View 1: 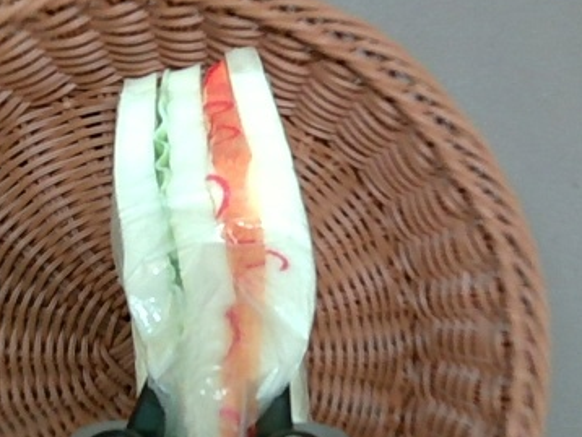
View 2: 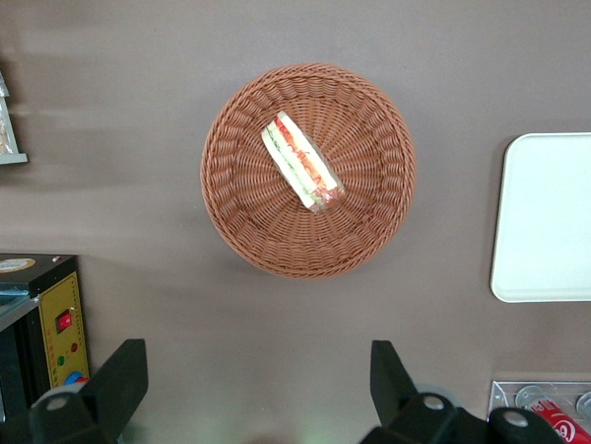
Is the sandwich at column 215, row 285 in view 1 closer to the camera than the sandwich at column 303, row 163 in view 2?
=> yes
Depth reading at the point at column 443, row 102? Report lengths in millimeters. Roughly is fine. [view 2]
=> 552
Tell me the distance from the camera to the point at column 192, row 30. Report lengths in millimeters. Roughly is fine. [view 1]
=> 227
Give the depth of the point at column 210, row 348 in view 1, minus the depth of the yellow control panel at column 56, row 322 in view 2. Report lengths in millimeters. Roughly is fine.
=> -399
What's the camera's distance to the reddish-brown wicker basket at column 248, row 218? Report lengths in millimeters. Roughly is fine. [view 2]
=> 579
